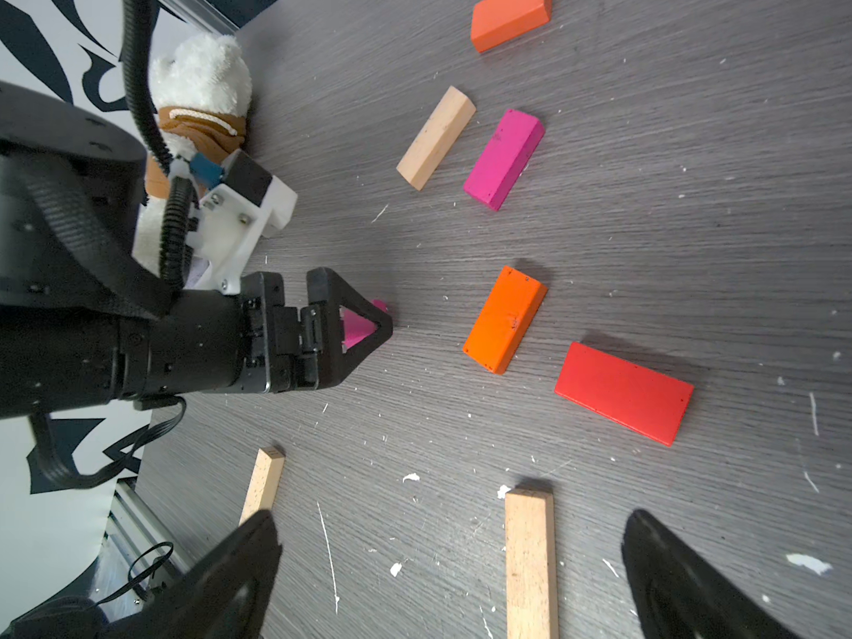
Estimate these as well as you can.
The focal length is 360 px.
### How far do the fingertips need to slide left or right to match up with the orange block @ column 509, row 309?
right 31 millimeters

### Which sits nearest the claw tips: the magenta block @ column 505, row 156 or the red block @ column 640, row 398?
the red block

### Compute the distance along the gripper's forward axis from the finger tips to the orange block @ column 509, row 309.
142 millimeters

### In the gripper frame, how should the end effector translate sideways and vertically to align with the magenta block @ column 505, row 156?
right 31 millimeters, up 73 millimeters

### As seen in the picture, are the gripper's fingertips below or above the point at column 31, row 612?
above

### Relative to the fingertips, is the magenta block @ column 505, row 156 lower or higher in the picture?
higher

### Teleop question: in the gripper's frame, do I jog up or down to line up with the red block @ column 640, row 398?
down

